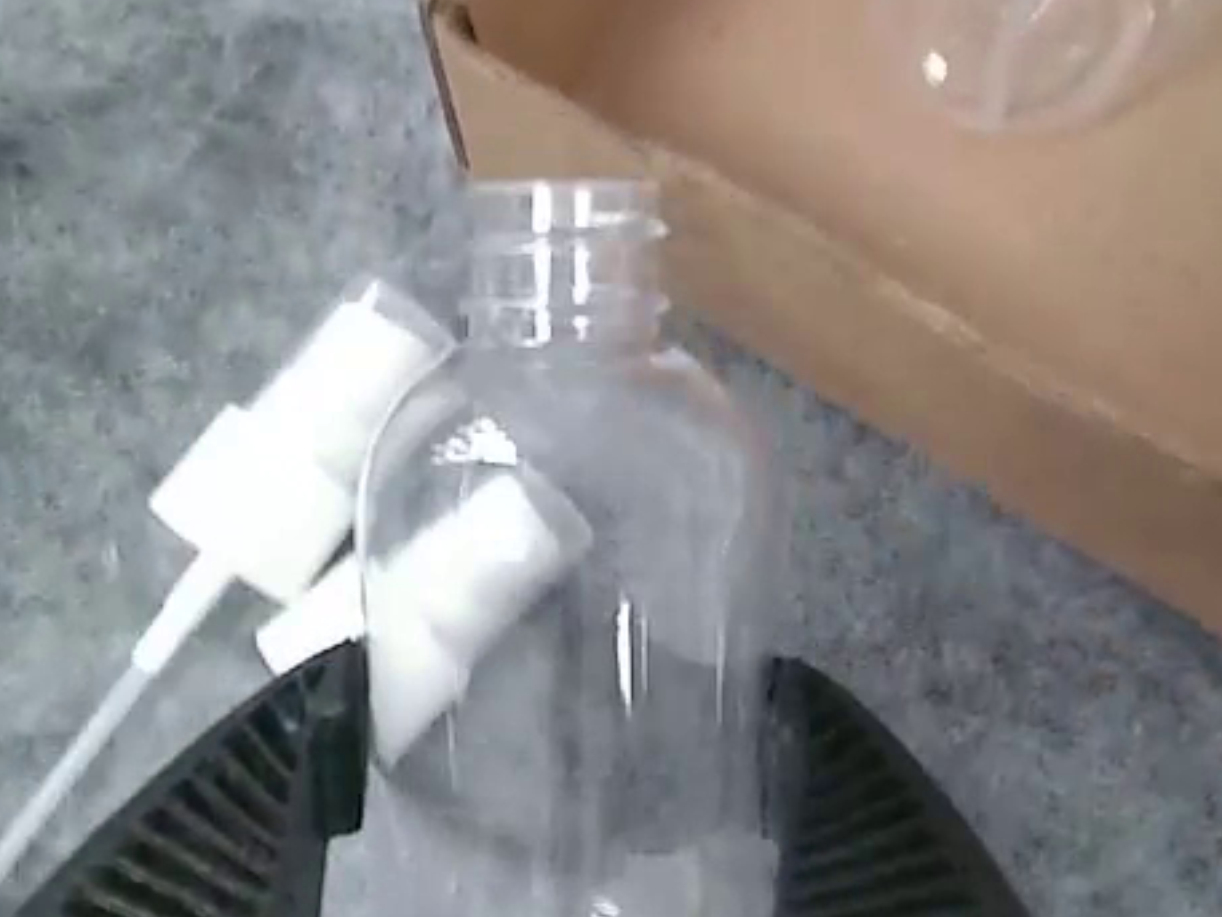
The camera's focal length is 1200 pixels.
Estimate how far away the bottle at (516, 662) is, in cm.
13.2
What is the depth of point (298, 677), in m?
0.123
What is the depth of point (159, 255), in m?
0.175
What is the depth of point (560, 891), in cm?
13.5
